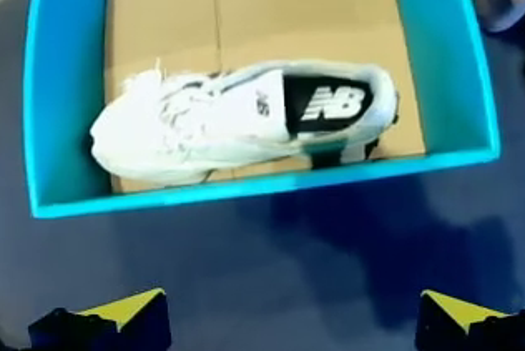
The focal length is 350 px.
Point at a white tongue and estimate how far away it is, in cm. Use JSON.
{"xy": [250, 108], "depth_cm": 25.7}
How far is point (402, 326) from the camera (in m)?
0.371
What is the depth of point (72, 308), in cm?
36.4
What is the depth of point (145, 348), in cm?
8.8
